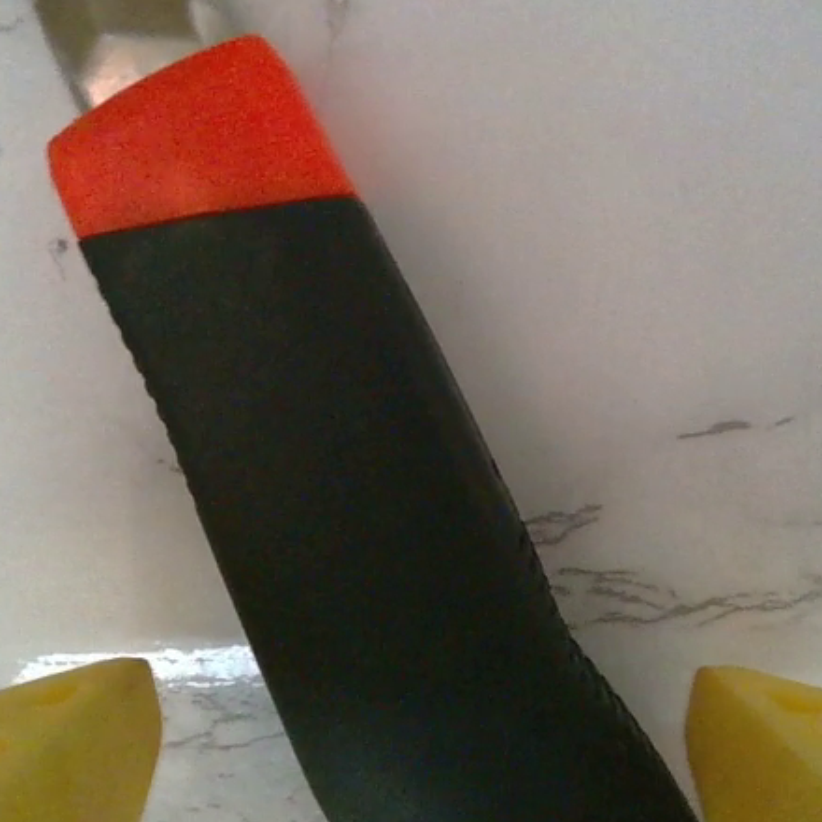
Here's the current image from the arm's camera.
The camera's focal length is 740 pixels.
the knife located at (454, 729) distance from viewpoint ... 8cm
